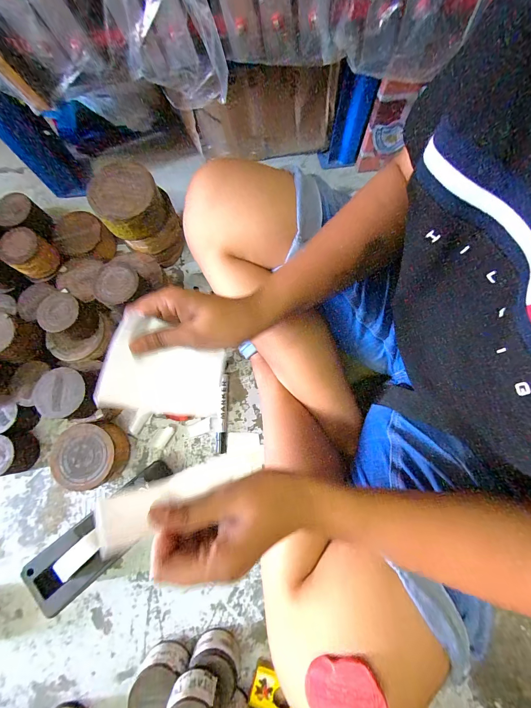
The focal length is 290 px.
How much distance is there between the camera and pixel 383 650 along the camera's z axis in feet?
0.809

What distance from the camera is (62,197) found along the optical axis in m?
0.602

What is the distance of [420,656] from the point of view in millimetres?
259

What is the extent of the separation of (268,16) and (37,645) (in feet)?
2.889

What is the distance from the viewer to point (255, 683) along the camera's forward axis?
1.401ft

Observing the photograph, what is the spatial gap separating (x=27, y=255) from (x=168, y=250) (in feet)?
0.765

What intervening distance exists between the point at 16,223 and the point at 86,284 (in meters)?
0.138

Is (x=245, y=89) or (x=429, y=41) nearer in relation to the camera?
(x=429, y=41)

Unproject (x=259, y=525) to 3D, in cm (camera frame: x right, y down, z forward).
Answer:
(-0.4, 12.3, 21.2)

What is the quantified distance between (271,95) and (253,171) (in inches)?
9.59

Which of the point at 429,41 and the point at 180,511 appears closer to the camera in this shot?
the point at 180,511

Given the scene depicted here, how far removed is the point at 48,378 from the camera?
17.13 inches

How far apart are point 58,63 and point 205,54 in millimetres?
177

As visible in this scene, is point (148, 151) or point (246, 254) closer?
point (246, 254)

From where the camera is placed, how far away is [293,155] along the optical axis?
581 mm

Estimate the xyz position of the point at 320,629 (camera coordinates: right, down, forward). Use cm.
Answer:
(4.9, 24.2, 25.9)

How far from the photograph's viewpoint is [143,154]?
64.6cm

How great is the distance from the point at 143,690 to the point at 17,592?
25.5 cm

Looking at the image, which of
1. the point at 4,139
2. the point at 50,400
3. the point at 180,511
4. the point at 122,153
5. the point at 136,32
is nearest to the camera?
the point at 180,511

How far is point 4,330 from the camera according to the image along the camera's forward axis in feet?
1.542

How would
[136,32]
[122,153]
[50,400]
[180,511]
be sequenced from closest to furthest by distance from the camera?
[180,511], [136,32], [50,400], [122,153]

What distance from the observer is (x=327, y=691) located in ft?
0.763

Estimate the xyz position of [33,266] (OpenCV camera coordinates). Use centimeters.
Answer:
(-40.3, -15.2, 51.1)
